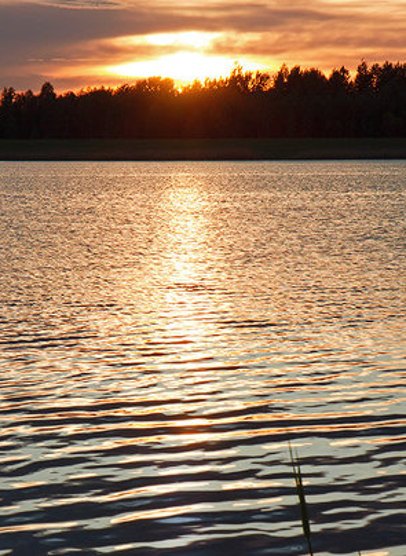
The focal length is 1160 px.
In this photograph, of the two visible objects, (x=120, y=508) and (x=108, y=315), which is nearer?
(x=120, y=508)

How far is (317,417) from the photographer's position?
13.5m

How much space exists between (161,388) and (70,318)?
22.4ft

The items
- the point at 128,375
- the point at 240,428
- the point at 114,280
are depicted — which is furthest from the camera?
the point at 114,280

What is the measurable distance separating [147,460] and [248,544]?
2764 millimetres

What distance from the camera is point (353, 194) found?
70.1 metres

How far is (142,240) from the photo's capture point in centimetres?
4213

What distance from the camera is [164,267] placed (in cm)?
3226

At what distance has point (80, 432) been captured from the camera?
13065 millimetres

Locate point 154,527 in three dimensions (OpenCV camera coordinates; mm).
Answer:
(-412, 2140, 9876)

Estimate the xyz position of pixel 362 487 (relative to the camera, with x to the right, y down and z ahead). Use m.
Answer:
(1.48, 1.95, 10.76)

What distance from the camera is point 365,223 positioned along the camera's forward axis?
46.6 m

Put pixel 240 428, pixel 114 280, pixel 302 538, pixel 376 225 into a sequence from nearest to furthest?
pixel 302 538 < pixel 240 428 < pixel 114 280 < pixel 376 225

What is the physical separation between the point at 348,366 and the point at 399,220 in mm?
31545

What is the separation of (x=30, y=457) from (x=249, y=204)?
174 ft

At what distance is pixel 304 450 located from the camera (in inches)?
476

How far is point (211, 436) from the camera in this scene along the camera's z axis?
12.9 meters

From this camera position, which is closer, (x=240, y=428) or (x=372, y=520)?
(x=372, y=520)

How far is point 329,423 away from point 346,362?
12.8ft

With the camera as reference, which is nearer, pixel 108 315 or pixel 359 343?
pixel 359 343

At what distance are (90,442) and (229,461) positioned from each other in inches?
67.7

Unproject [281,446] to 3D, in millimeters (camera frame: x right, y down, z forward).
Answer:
(839, 1803, 12389)

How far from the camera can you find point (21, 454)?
12165 millimetres
